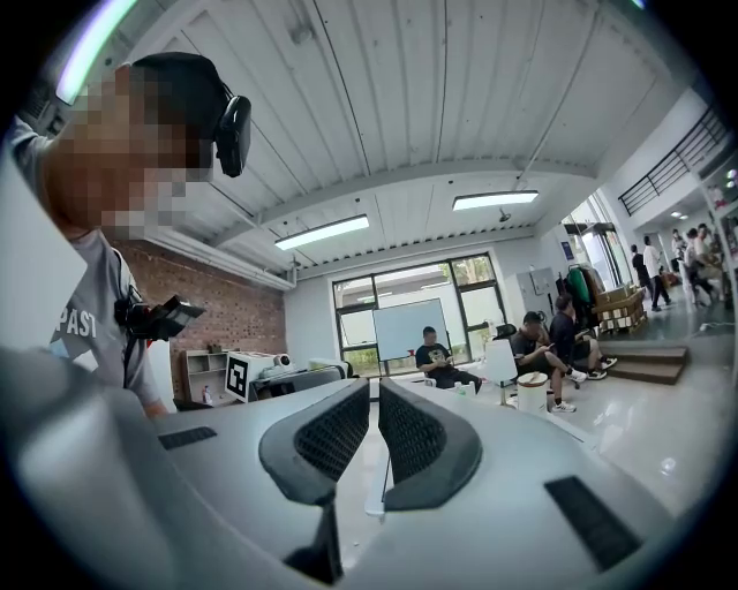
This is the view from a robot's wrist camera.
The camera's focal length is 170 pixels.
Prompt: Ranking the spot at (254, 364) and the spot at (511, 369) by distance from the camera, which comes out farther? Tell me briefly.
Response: the spot at (511, 369)

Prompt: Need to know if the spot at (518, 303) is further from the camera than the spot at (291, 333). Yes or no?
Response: no

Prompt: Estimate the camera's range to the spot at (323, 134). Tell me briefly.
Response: About 3.7 ft from the camera.

